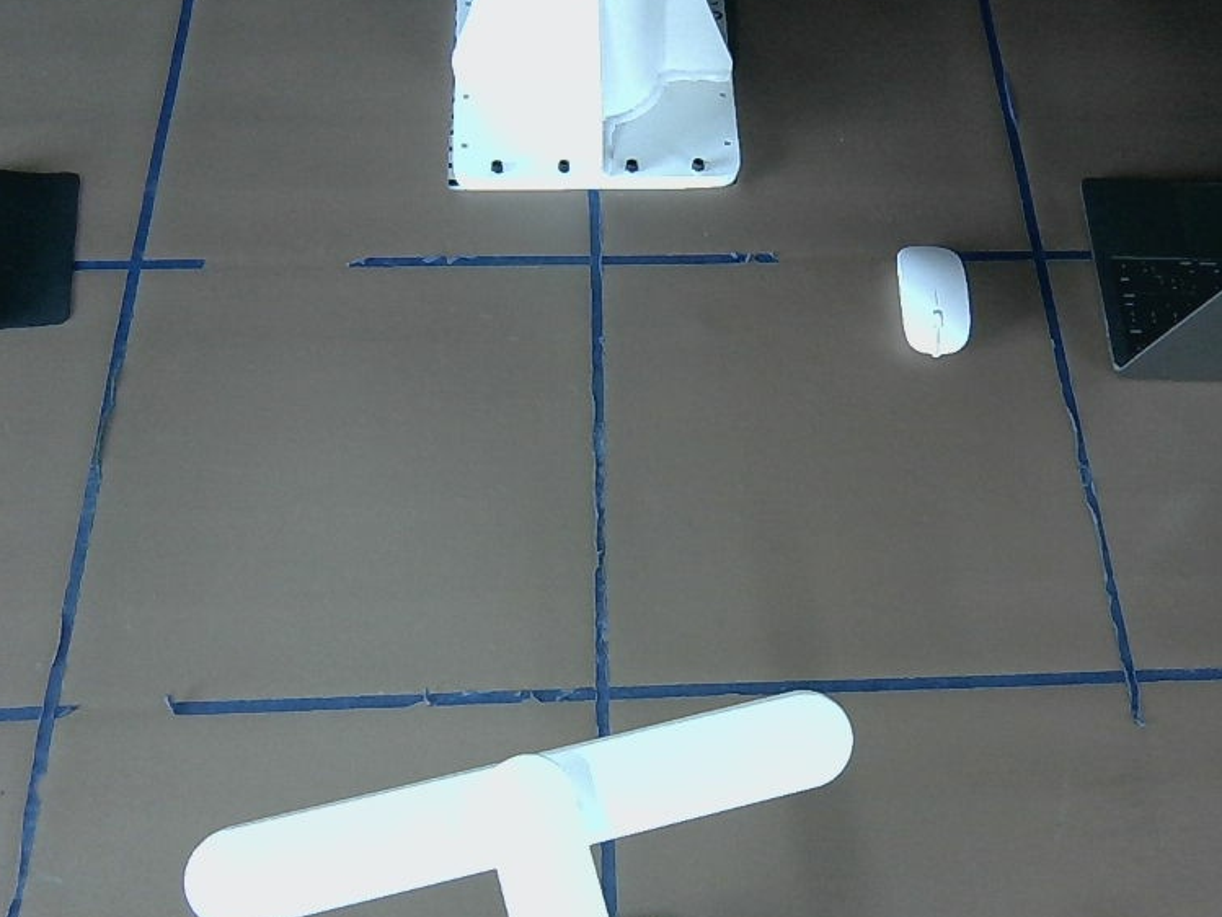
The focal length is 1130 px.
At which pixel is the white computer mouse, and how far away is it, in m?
(932, 281), 0.974 m
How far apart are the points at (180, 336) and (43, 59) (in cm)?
35.9
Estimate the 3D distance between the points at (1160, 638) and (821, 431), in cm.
31.2
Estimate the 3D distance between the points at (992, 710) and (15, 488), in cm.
77.5
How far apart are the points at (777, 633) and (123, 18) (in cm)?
87.2
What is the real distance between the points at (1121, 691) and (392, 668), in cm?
54.9
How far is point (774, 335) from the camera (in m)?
0.973
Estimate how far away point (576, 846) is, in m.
0.448
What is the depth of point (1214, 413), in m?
0.962
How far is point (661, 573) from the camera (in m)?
0.878
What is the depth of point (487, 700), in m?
0.830
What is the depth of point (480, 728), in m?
0.819
